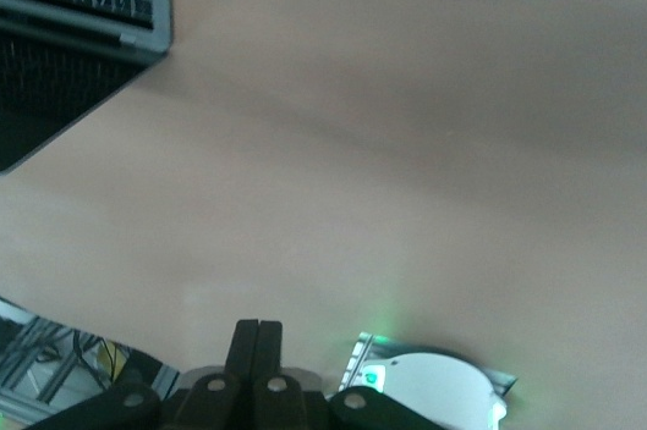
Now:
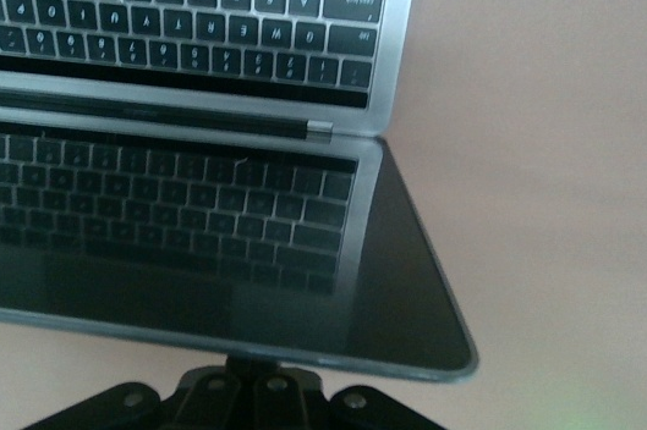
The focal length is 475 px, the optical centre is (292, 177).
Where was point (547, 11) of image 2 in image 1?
out of view
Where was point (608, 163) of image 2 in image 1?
[324, 90]
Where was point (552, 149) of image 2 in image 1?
[284, 75]
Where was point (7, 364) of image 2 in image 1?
out of view
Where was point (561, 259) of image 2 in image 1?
[307, 158]
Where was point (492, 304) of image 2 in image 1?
[267, 184]
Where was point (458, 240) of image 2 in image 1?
[235, 133]
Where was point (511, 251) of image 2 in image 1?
[272, 146]
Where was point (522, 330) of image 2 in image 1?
[291, 206]
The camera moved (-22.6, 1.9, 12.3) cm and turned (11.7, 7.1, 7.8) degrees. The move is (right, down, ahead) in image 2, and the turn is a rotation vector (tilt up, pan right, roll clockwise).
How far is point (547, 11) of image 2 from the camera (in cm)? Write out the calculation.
Same point in image 1: out of view, so can't triangulate
Estimated depth ≈ 25.8 cm
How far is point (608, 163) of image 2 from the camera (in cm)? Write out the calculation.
Same point in image 1: (324, 90)
Lens distortion: small
Corrected for the turn = (324, 90) rotated by (-11.7, -7.1, -7.8) degrees = (260, 188)
Shift in x = 260 - 608 = -348 px
Pixels from centre = 260 - 292 = -32 px
Depth = (focal length * move right - pixels from centre * move ahead) / shift = (475 * (-22.6) - (-32) * 12.3) / (-348) = (-10735 - (-393.6)) / (-348) = -10341.4 / (-348) = 29.7 cm
